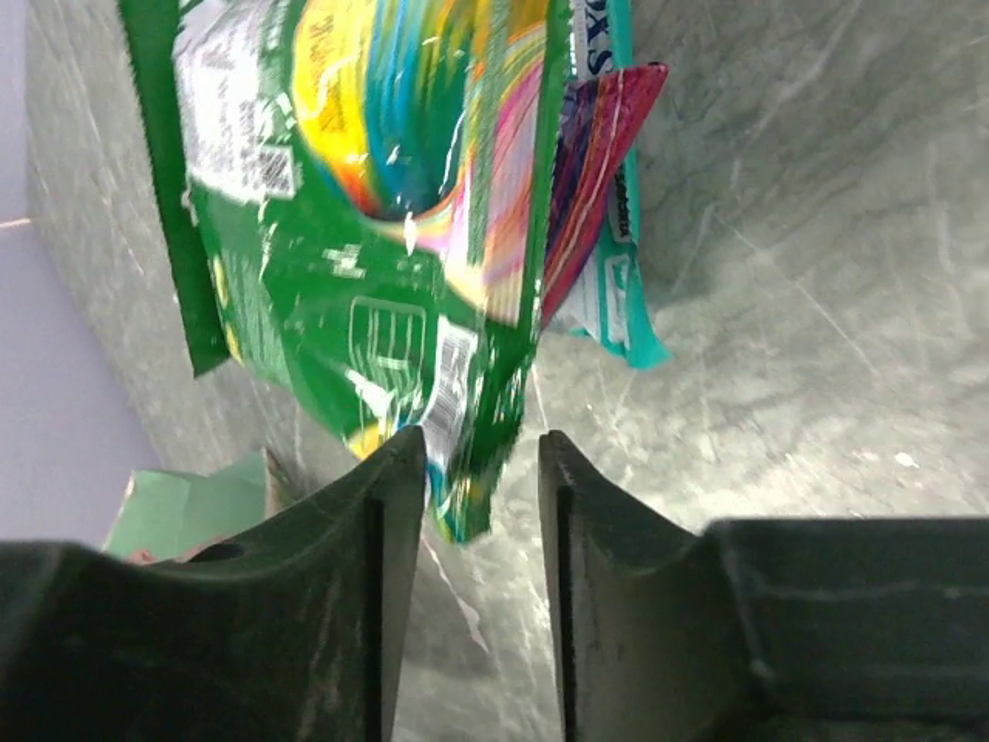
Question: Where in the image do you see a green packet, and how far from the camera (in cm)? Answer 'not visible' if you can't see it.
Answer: (371, 186), 13.9 cm

